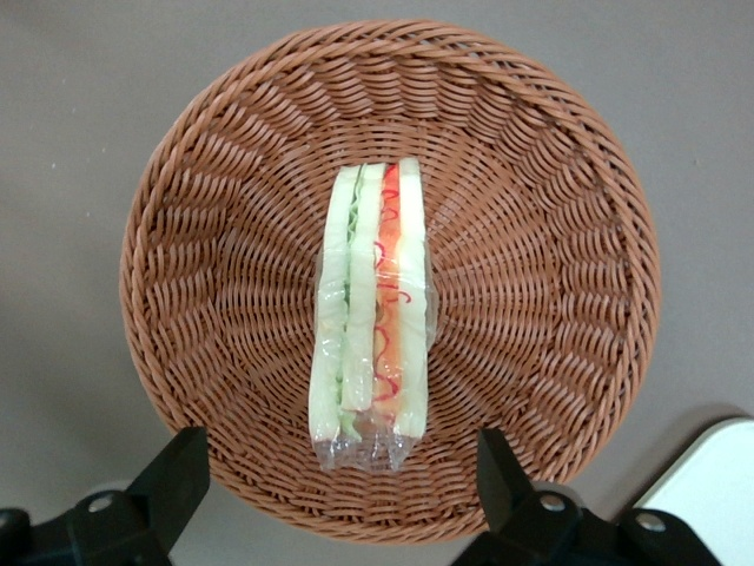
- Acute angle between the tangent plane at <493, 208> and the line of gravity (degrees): 84
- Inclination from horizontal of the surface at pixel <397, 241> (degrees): 40
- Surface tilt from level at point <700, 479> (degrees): 4
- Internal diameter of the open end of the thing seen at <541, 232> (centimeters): 27
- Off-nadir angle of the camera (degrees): 12
